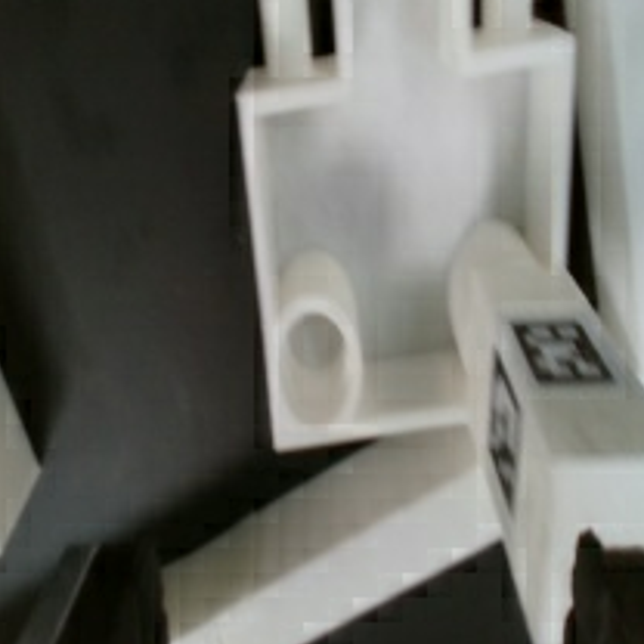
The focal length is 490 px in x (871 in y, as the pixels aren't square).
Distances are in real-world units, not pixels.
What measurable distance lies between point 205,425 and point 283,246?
5.8 cm

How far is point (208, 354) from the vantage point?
0.657 feet

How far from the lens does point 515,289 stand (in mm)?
156

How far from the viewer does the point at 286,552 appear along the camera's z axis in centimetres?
19.6

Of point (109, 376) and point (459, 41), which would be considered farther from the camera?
point (109, 376)

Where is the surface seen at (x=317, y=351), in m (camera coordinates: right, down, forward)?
(-0.002, 0.007, 0.192)

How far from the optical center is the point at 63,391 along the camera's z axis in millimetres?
204

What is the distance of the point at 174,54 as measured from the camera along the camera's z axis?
0.569 ft

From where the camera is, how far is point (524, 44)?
0.485ft

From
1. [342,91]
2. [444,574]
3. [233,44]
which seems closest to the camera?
[342,91]

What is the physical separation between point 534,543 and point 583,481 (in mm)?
17

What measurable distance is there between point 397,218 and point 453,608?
114 mm

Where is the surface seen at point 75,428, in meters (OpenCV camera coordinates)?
(-0.103, 0.025, 0.208)

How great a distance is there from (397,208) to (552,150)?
0.054 meters

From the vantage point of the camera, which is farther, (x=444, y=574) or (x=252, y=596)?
(x=444, y=574)

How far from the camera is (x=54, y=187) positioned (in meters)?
0.184

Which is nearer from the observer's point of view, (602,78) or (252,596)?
(602,78)

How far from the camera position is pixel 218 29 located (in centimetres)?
17.2

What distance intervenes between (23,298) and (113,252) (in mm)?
38

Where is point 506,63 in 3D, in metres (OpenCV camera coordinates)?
(0.056, -0.044, 0.148)

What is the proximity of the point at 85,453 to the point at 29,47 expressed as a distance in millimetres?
93

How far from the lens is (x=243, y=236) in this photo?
18.9 cm

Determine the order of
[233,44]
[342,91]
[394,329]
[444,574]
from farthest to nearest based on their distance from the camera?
[444,574], [394,329], [233,44], [342,91]
